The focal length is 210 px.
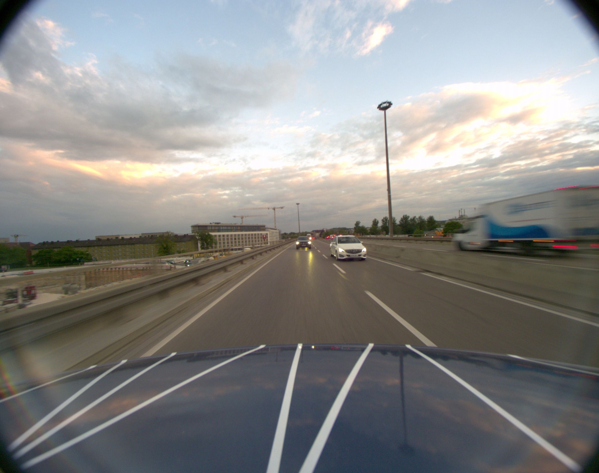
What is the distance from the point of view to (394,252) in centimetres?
1314

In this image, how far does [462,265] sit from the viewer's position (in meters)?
7.48

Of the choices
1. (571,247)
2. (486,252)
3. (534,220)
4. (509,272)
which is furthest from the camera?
(486,252)

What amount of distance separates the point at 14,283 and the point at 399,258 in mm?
104591

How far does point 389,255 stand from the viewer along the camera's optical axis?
13794 millimetres

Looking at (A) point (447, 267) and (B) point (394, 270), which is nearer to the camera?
(A) point (447, 267)

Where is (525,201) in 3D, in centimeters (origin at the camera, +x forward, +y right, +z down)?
(1037, 1111, -182)

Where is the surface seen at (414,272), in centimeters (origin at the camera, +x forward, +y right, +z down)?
(887, 482, 142)

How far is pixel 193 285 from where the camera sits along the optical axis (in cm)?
621

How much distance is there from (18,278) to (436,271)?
117 m

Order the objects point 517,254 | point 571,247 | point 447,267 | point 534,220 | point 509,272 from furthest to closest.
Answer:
point 517,254 > point 534,220 > point 571,247 > point 447,267 > point 509,272

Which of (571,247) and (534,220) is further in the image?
(534,220)

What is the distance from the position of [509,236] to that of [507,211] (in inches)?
53.9

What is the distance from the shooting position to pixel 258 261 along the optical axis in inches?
520

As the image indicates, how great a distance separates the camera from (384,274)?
8488mm

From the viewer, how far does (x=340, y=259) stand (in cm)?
1449

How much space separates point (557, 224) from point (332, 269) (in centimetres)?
985

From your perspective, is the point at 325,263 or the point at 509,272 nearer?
the point at 509,272

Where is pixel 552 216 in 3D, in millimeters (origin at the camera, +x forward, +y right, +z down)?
(9285, 11111, -1001)

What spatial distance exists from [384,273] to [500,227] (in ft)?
28.2

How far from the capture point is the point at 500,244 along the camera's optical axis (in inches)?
468

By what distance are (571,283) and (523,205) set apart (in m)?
8.48

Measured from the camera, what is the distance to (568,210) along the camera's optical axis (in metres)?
8.72
